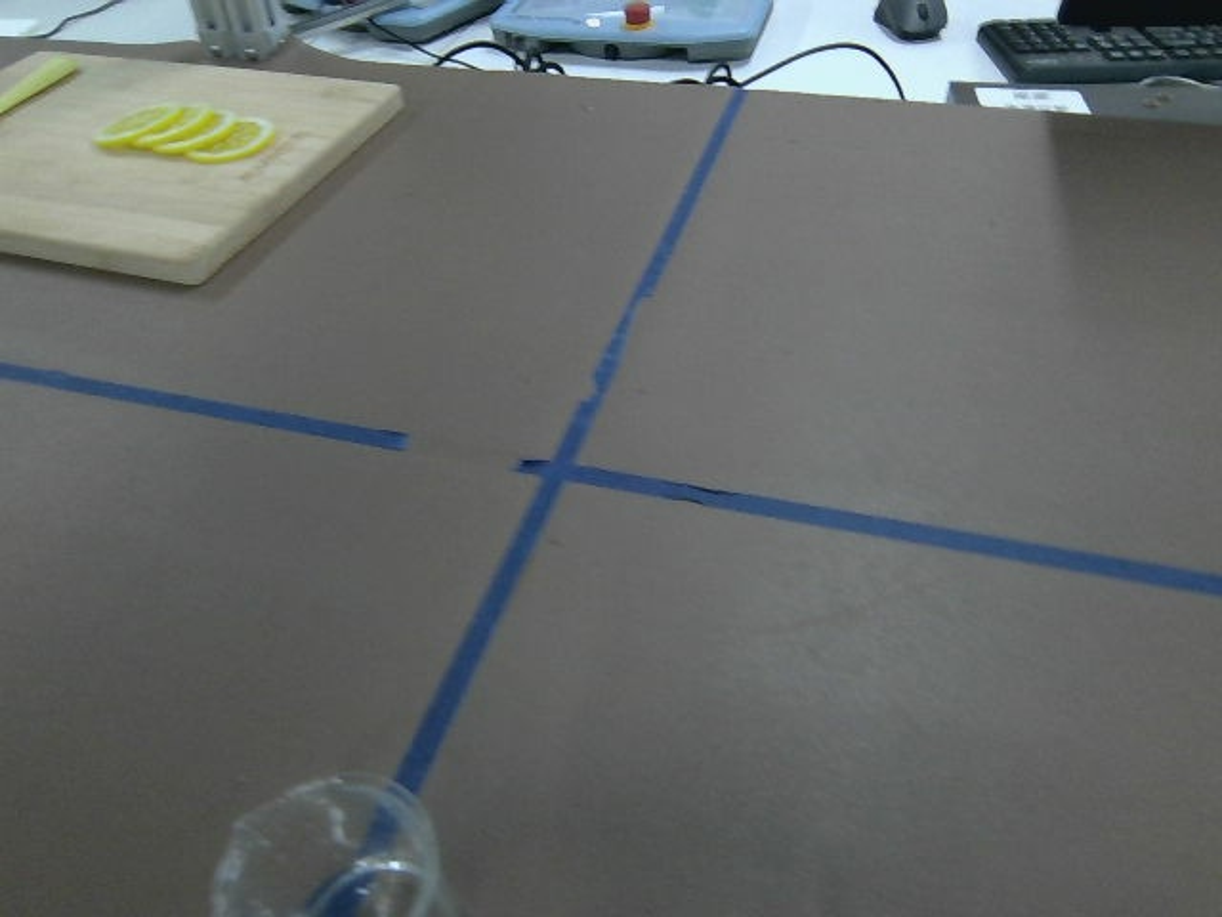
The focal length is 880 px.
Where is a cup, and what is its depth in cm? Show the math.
Pixel: (340, 845)
Edges: (228, 845), (436, 845)
Size in pixels = 436 - 228 = 208 px
Actual size ≈ 6.5 cm
Depth = focal length × actual size / size in pixels = 880 × 6.5 / 208 = 27.5 cm
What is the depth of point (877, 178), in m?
0.500
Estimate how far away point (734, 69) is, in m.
0.834
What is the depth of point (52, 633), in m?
0.328
